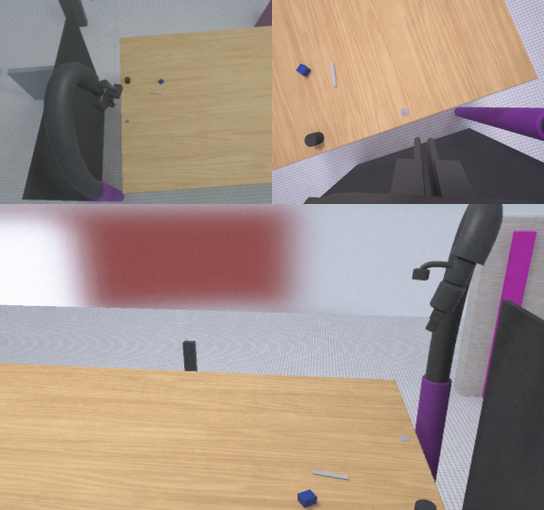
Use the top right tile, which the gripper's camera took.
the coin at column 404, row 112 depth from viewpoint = 15 in.
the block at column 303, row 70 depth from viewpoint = 16 in.
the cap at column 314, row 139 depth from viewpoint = 15 in.
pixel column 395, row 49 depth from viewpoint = 16 in.
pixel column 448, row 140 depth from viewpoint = 41 in.
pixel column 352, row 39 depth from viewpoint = 16 in.
